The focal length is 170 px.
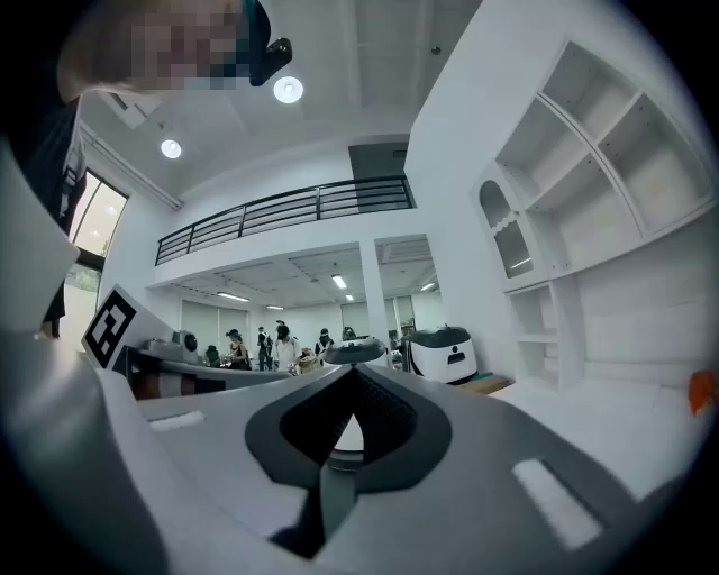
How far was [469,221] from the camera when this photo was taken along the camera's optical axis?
1.253m

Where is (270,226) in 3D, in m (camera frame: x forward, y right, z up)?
(2.617, -1.484, 1.000)

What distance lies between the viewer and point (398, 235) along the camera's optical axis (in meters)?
2.212

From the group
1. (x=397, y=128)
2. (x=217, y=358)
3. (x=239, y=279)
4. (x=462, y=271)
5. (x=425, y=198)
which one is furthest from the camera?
(x=217, y=358)

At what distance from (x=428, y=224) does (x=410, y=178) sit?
916 millimetres

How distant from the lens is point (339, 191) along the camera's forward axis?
2.644 m

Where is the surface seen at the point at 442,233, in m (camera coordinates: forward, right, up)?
(1.770, 0.954, 0.593)

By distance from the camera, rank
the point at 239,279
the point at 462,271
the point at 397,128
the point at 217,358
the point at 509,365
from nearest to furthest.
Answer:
the point at 509,365 → the point at 462,271 → the point at 397,128 → the point at 239,279 → the point at 217,358

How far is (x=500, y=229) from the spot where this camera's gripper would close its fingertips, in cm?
97.4

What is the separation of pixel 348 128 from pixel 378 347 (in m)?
3.832

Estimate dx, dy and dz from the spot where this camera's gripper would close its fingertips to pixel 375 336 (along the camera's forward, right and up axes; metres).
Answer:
(1.877, 0.222, -0.560)

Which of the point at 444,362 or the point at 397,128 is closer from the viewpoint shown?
the point at 444,362

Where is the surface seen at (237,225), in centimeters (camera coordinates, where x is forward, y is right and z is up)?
(267.2, -222.0, 111.2)

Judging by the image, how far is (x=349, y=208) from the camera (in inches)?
101.59

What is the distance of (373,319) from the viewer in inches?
79.67

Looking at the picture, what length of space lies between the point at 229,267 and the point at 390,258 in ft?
9.955

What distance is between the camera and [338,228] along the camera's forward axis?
7.487ft

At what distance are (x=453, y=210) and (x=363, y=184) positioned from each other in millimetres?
1759

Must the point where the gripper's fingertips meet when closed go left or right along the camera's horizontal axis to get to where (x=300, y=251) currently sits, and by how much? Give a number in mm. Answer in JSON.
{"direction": "left", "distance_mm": 793}

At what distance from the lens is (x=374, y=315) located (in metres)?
2.036

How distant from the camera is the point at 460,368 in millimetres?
1134

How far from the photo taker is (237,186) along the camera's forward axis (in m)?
2.970

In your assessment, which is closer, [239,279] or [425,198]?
[425,198]

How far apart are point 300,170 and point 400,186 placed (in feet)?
6.521

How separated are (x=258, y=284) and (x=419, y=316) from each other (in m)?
4.957

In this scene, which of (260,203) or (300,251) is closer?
(300,251)

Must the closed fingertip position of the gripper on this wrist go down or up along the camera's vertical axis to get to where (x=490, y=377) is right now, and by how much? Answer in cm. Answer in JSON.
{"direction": "down", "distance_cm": 60.5}
